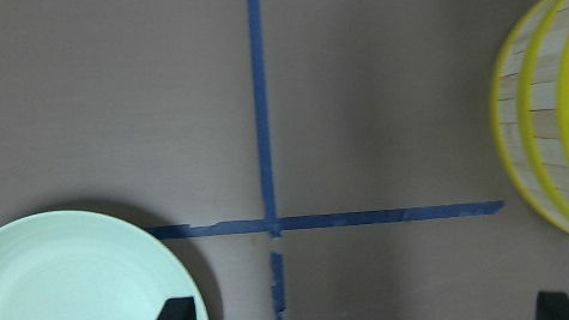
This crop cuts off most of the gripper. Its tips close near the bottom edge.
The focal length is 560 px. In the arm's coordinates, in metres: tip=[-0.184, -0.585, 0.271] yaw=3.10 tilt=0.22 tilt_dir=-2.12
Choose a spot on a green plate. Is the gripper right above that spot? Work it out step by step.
Green plate: pixel (48, 307)
Going straight down, the gripper lands at: (299, 213)
Error right in the picture ≈ -0.191 m
Error up in the picture ≈ -0.065 m
Picture right, in the arm's axes = (cos(yaw), sin(yaw)) = (cos(3.10), sin(3.10)) = (-0.999, 0.042)
Picture up, in the arm's axes = (-sin(yaw), cos(yaw)) = (-0.042, -0.999)
Move = error right × picture right + error up × picture up = -0.191 × (-0.999, 0.042) + (-0.065) × (-0.042, -0.999) = (0.194, 0.057) m
Goal = tip + move = (-0.184, -0.585) + (0.194, 0.057) = (0.010, -0.528) m
Distance to move = √(0.194² + 0.057²) = 0.202 m
Lined up (within 0.02 m)? 0.202 ≥ 0.02, so no
